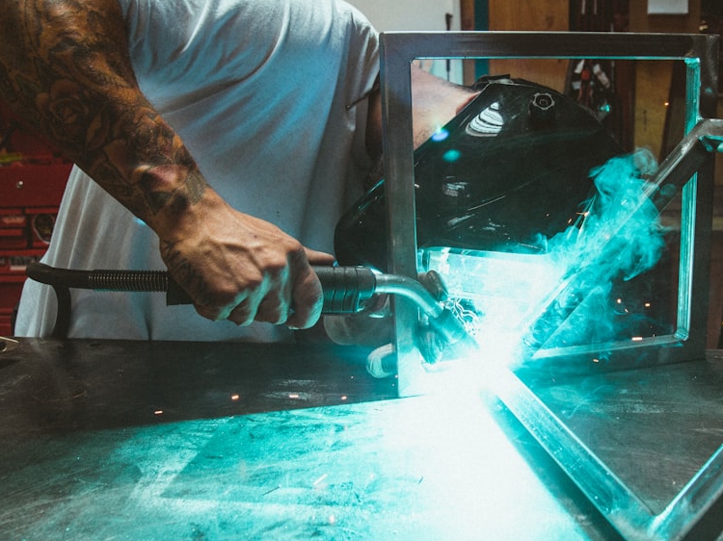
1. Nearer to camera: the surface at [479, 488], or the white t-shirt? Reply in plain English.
Pretty sure it's the surface at [479, 488].
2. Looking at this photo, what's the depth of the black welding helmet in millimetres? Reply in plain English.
Looks like 875 millimetres.
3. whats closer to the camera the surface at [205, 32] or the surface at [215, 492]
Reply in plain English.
The surface at [215, 492] is closer.
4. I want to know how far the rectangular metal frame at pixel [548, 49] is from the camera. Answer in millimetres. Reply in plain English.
Its depth is about 798 millimetres.
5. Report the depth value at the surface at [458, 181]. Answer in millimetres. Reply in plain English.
Roughly 873 millimetres from the viewpoint.
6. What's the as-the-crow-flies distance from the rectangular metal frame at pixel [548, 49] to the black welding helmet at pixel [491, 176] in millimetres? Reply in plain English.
Around 147 millimetres.
